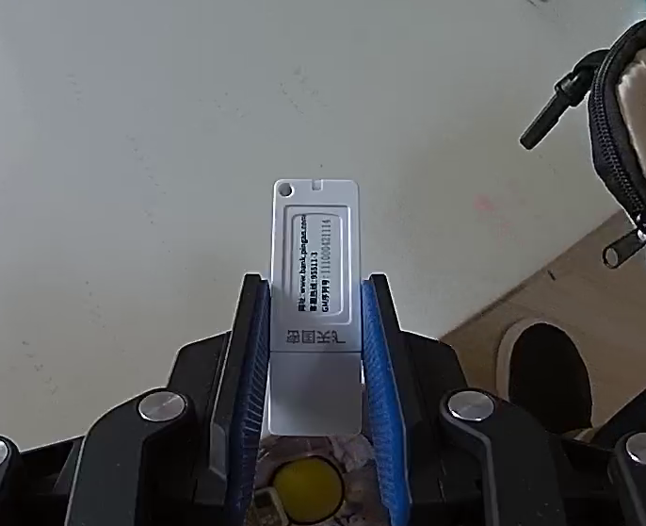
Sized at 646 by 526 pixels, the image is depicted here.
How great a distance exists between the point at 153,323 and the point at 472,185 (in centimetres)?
15.3

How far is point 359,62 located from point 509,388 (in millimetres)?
504

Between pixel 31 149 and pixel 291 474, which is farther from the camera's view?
pixel 291 474

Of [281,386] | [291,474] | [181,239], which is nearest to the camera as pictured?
[281,386]

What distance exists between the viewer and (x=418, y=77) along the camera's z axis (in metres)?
0.28

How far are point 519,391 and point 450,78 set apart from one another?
0.48m

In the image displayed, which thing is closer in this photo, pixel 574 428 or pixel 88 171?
pixel 88 171

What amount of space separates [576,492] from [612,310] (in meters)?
0.78

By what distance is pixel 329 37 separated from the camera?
284 millimetres

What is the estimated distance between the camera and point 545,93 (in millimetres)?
292

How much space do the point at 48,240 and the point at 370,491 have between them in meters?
0.49

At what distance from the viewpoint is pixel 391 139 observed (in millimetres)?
264

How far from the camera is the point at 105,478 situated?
6.7 centimetres

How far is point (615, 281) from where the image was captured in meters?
0.78

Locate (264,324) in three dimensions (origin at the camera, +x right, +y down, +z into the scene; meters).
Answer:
(-0.011, 0.012, 0.112)

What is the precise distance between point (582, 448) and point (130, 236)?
7.55 inches

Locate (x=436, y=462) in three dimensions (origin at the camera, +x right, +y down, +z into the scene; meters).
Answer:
(0.016, 0.029, 0.078)

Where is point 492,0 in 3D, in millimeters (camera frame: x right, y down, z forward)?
(105, -157, 317)

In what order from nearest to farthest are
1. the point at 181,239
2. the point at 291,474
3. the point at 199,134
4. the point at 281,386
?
the point at 281,386, the point at 181,239, the point at 199,134, the point at 291,474

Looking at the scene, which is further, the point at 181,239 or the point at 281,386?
the point at 181,239

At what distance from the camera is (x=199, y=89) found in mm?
259

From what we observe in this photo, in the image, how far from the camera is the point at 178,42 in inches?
10.55

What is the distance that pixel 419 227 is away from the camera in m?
0.25
